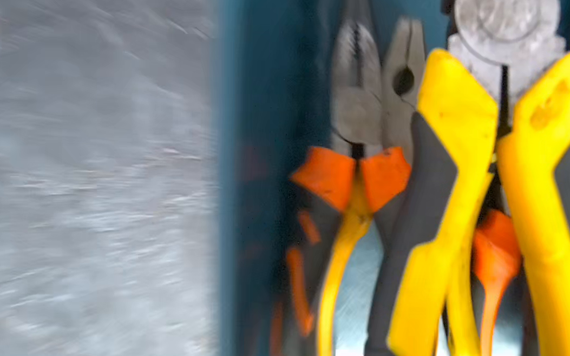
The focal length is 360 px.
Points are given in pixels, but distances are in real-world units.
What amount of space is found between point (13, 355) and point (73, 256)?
0.189 feet

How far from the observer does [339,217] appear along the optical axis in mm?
125

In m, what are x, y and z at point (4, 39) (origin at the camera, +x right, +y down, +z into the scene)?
(-0.115, -0.055, 0.194)

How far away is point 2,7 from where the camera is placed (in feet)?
0.633

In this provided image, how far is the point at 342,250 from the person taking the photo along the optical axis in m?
0.133

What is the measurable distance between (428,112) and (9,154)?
0.649 ft

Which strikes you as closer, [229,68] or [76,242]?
[229,68]

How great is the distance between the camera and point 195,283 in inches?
7.30

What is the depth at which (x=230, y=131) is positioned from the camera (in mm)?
101

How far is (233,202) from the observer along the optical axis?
10.4cm

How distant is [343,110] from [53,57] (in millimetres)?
135

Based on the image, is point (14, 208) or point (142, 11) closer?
point (142, 11)

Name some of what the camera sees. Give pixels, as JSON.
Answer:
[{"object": "yellow-handled pliers", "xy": [501, 9]}]

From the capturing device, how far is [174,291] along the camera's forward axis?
0.618 feet

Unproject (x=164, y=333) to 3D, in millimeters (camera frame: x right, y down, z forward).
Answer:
(-54, 69, 192)

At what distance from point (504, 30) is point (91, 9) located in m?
0.173

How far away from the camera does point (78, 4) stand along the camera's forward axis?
18.4 cm

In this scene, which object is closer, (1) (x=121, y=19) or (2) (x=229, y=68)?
(2) (x=229, y=68)
